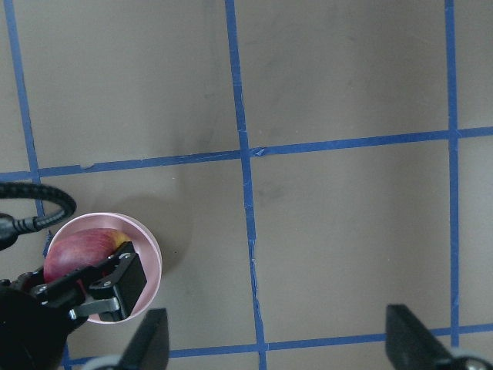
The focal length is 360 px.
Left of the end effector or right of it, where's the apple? Left.
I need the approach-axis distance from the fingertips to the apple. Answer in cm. Approx. 17.9 centimetres.
